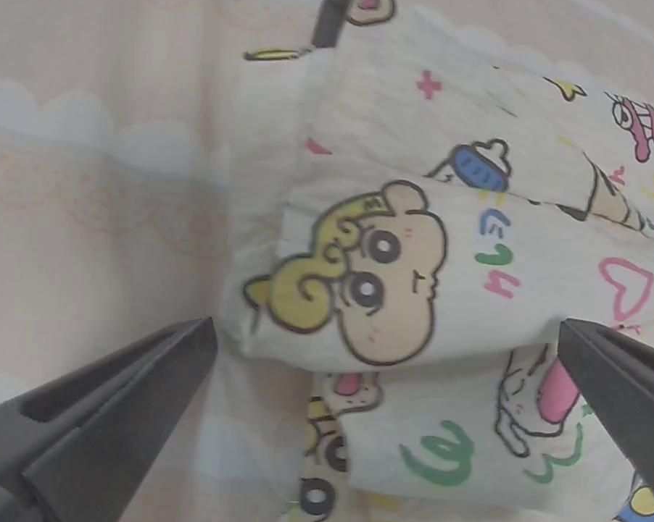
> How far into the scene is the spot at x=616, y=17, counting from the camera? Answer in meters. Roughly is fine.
approximately 0.17 meters
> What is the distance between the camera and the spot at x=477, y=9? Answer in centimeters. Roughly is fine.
approximately 13 centimeters
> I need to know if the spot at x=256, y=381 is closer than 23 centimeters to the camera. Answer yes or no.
yes
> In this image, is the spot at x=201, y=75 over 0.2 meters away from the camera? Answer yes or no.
no
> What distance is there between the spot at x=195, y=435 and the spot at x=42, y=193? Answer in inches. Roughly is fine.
approximately 3 inches
